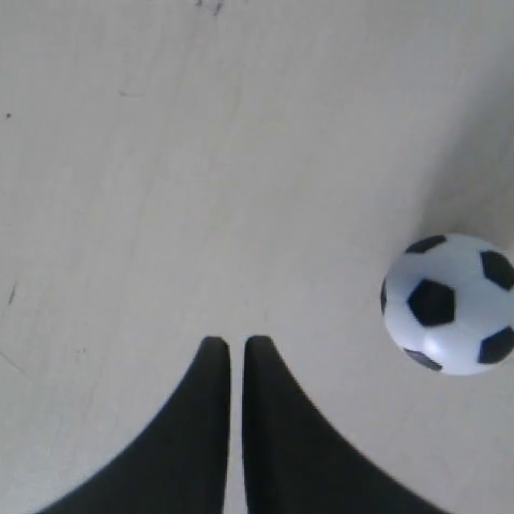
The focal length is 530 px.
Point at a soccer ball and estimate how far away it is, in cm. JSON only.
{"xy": [454, 302], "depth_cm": 12.2}
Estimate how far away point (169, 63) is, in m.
0.15
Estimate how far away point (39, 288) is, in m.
0.17
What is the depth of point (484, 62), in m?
0.14
